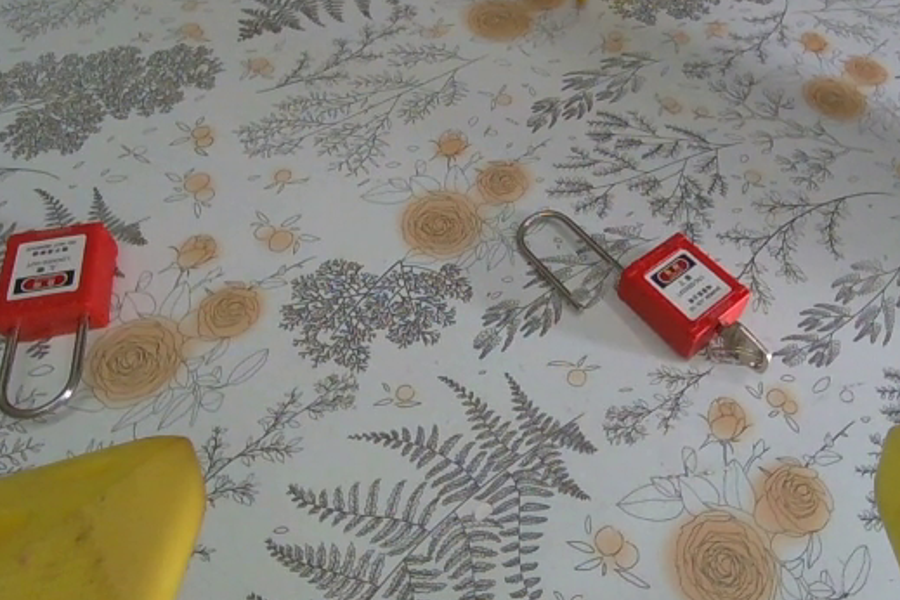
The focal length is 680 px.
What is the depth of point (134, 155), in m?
0.356
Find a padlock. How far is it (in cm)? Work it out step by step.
Location: (59, 269)
Edge pixels: (37, 415), (59, 229)
Apparent span = sqrt((59 - 37)**2 + (415 - 229)**2) = 187 px
True span ~ 8.1 cm
Distance = focal length * true span / apparent span = 680 * 8.1 / 187 = 29.5 cm
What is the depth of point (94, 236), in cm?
29.9
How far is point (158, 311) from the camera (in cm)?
30.0
